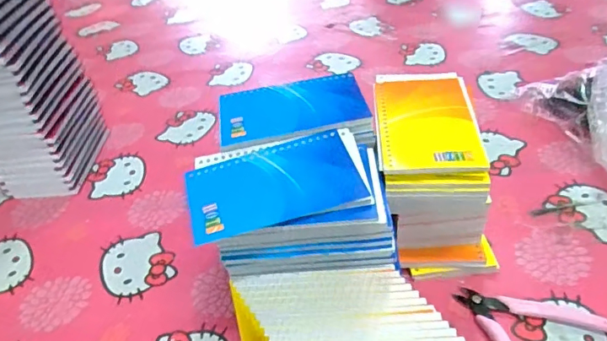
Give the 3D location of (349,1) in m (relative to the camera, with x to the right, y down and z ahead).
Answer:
(0.093, -0.342, 0.978)

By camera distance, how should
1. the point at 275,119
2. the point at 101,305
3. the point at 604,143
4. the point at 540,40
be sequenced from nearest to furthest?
the point at 275,119
the point at 101,305
the point at 604,143
the point at 540,40

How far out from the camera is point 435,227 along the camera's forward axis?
436mm

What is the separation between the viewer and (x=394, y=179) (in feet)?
1.27

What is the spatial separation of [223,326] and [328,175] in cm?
18.0

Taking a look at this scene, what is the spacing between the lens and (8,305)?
485mm

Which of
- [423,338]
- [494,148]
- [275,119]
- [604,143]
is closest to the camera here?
[423,338]

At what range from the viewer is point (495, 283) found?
0.45m

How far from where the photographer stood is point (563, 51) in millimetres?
772

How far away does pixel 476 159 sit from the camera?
1.244 ft

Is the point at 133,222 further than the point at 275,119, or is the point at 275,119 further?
the point at 133,222

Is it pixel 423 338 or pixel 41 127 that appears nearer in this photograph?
pixel 423 338

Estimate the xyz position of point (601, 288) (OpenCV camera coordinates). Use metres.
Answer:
(0.271, 0.107, 0.439)

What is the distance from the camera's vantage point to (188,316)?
0.46 metres

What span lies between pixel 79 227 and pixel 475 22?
0.71m

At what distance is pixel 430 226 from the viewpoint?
1.430 ft

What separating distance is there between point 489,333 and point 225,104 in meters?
0.31

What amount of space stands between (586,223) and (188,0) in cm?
91.7

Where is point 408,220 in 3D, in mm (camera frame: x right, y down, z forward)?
(94, 45, 433)

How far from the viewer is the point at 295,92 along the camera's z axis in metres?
0.45

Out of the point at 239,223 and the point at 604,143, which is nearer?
the point at 239,223

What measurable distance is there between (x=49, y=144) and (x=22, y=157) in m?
0.04

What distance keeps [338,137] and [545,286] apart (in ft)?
0.79
